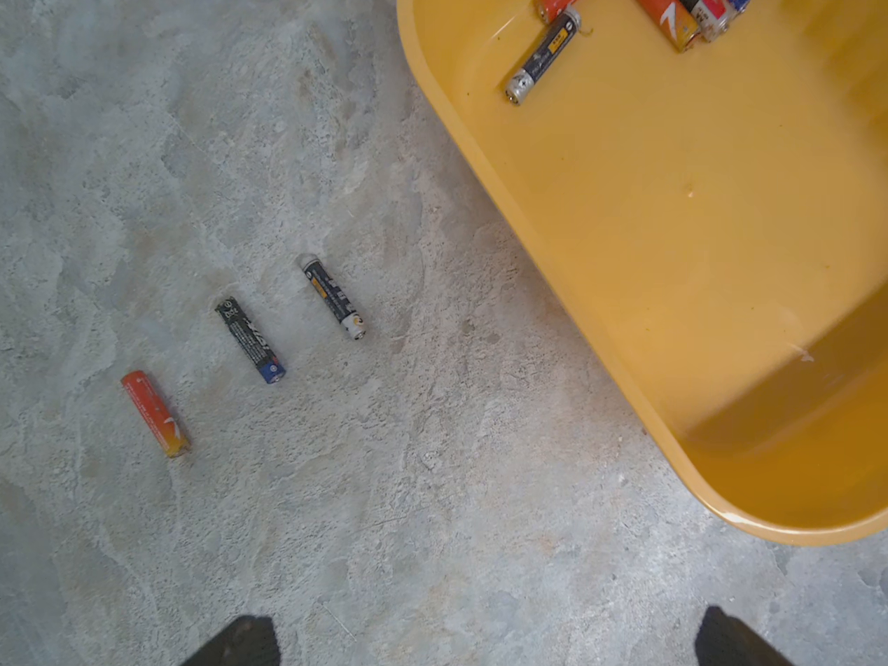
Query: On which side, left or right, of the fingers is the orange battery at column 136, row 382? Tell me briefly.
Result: My answer: left.
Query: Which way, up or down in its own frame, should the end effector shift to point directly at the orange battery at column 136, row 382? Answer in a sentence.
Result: In the tool frame, the vertical direction toward the orange battery at column 136, row 382 is down.
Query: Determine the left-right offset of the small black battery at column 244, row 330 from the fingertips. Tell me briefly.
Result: 11.6 centimetres to the left, more or less.
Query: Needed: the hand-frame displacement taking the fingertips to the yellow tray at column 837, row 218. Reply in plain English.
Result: Should be 15.1 centimetres to the right, 4.8 centimetres up and 14.7 centimetres forward.
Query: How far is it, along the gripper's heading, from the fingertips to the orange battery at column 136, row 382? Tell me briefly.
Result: 13.3 centimetres more.
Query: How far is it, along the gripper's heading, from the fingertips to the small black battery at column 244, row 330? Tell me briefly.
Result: About 14.1 centimetres.
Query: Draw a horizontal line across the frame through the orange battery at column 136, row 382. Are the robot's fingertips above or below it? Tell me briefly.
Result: The robot's fingertips appear below the orange battery at column 136, row 382 in the frame.
